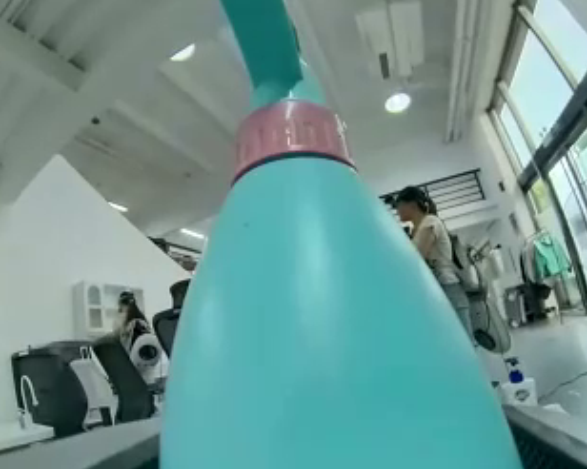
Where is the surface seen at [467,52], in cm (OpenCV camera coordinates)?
(281.0, -327.7, 399.4)

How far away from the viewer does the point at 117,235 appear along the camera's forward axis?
165.16 inches

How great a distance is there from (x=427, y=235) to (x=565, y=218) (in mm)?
4077

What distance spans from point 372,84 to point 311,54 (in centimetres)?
145.4

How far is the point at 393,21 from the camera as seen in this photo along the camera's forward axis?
403.2 cm

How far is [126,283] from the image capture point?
404.6 centimetres

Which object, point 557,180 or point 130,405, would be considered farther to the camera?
point 557,180

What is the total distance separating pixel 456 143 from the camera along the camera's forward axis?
6.07m

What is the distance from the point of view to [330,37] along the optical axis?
176.07 inches

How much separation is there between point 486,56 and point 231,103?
15.555 feet

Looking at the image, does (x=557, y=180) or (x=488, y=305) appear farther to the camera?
(x=557, y=180)

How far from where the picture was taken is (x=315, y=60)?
4930mm

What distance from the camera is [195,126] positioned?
18.754 feet

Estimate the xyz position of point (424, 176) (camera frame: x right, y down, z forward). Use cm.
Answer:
(297.7, -142.5, 618.7)

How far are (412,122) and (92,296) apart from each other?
7034 mm

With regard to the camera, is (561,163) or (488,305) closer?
(488,305)

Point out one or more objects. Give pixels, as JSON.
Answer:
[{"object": "pink collar", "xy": [288, 138]}]

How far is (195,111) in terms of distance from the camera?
540.5 cm
